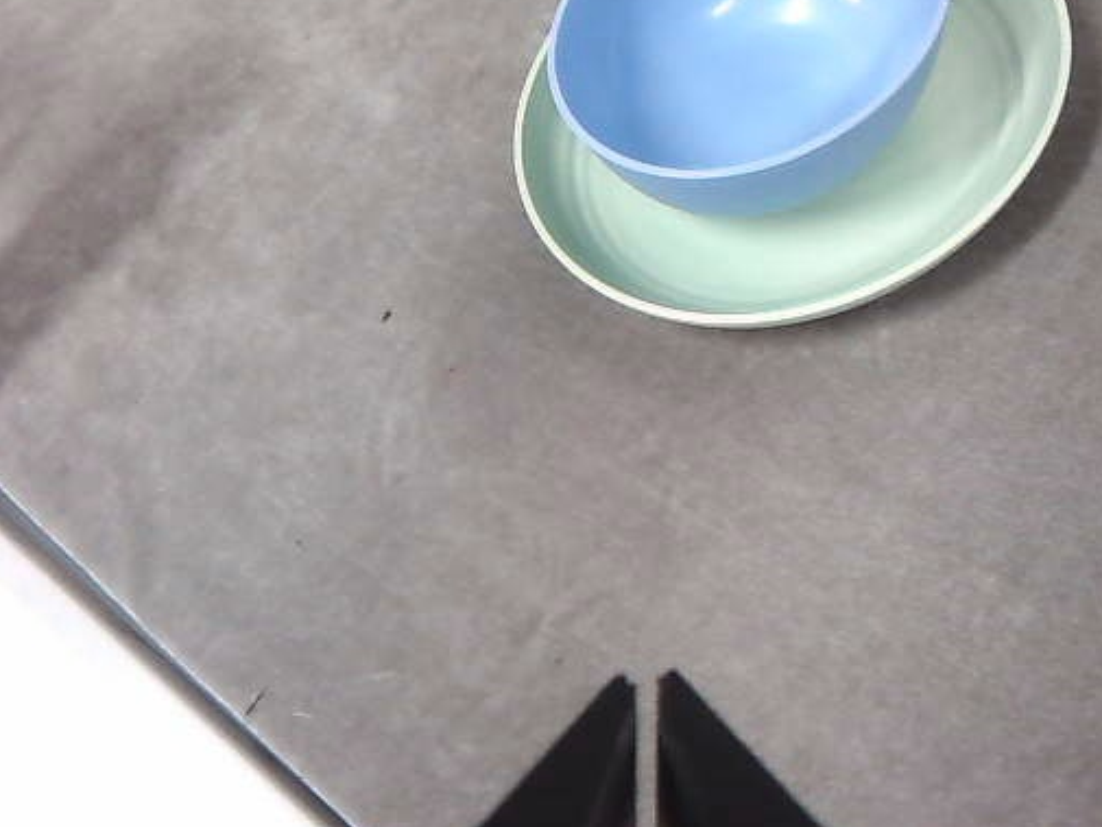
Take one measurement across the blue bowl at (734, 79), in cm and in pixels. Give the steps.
True span ≈ 12.4 cm
Edges: (551, 81), (924, 81)
Apparent span = 924 − 551 = 373 px
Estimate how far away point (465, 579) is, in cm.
34.5
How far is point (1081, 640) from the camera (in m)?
0.278
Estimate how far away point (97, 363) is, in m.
0.439
